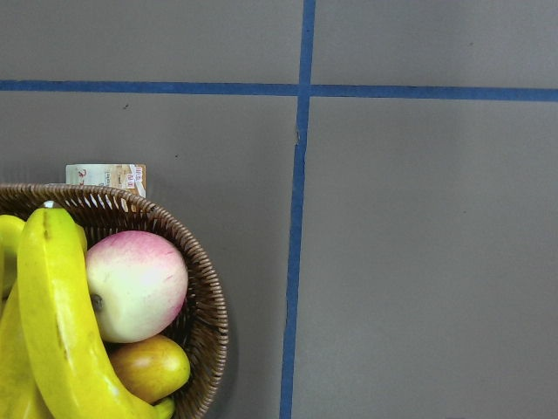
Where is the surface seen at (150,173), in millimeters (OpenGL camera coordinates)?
(-117, 31, -362)

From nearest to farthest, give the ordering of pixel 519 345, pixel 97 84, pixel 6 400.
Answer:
pixel 6 400, pixel 519 345, pixel 97 84

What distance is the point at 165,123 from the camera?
1.182 feet

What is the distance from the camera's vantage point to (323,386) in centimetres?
34.7

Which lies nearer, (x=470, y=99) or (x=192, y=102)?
(x=470, y=99)

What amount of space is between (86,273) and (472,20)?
1.166 feet

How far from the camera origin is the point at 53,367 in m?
0.244

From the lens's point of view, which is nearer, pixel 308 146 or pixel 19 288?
pixel 19 288

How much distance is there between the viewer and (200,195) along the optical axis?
35.7 centimetres

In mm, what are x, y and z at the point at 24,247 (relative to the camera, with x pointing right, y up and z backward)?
(-168, -26, -265)

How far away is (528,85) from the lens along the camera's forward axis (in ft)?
1.058

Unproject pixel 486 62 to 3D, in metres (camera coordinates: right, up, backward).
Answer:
(0.168, 0.118, -0.326)

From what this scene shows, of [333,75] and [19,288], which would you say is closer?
[19,288]

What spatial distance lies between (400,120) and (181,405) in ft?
0.965

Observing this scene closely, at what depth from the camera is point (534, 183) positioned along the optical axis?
1.060 feet

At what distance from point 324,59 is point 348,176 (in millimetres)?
101

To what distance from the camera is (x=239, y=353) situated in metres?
0.354

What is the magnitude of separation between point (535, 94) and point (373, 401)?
28.5cm

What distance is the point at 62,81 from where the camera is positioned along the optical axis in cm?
37.2

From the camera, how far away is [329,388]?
34.6cm

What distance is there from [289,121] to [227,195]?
0.084m

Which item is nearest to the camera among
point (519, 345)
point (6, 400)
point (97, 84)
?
point (6, 400)

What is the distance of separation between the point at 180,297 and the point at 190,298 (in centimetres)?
4.0
